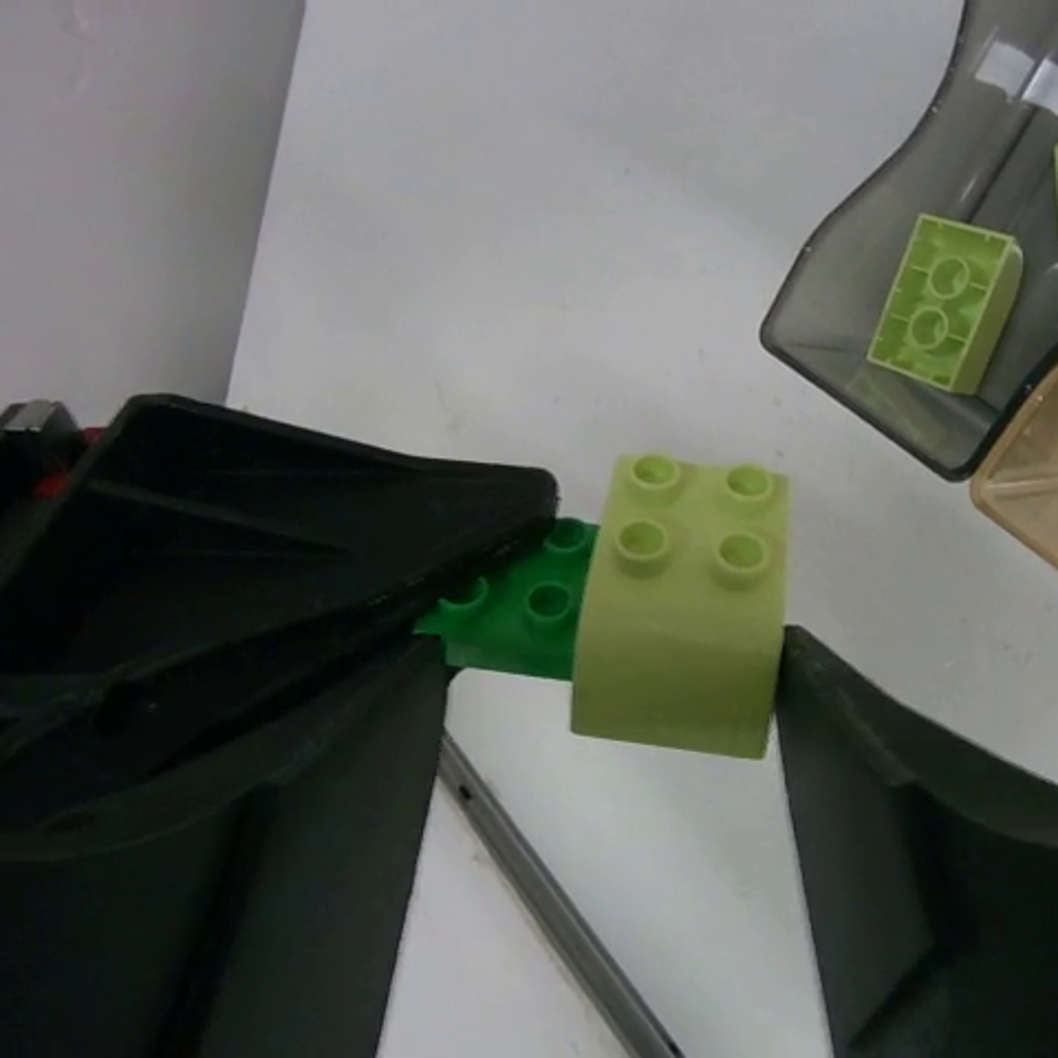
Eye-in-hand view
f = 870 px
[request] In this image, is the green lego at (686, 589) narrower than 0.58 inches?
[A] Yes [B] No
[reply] B
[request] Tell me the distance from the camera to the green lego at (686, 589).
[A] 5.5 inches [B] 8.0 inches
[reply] A
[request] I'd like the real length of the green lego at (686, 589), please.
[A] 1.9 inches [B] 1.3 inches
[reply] A
